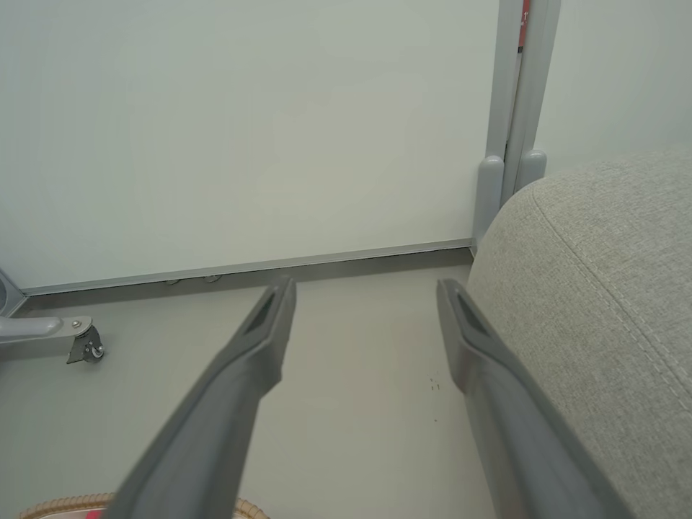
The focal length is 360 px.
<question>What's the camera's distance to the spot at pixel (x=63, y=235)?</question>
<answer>About 64.1 centimetres.</answer>
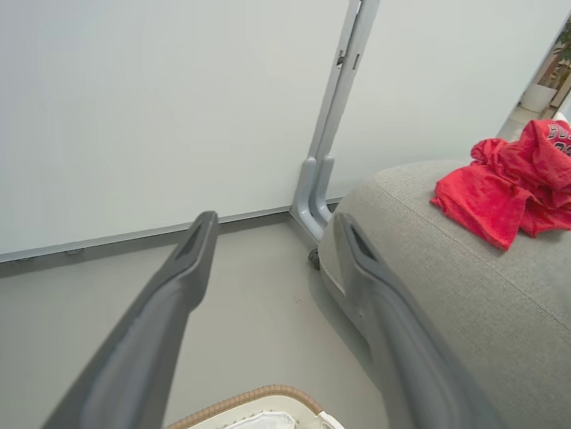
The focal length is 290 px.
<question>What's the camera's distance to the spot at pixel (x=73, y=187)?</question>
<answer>About 50.2 centimetres.</answer>
